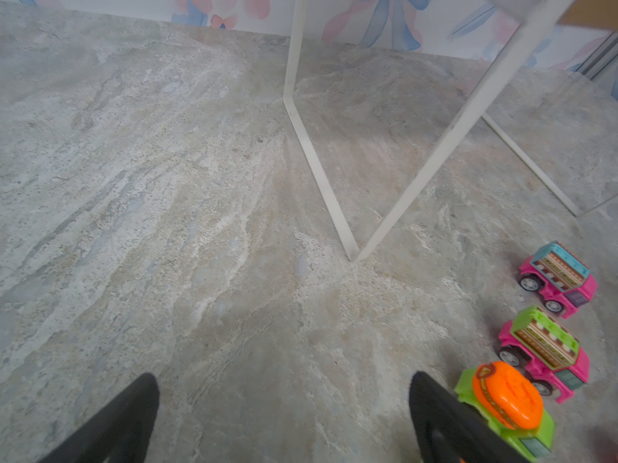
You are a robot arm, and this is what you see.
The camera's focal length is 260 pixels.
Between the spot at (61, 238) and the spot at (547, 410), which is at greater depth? The spot at (547, 410) is the more distant one.
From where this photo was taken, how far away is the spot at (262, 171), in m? 0.241 m or so.
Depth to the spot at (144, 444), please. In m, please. Its depth is about 0.078 m.
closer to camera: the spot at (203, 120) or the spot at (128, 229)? The spot at (128, 229), I think.
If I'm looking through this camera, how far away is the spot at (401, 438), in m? 0.157 m.
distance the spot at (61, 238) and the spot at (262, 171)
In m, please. It's about 0.158 m.
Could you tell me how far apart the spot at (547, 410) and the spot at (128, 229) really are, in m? Estimated: 0.315 m.
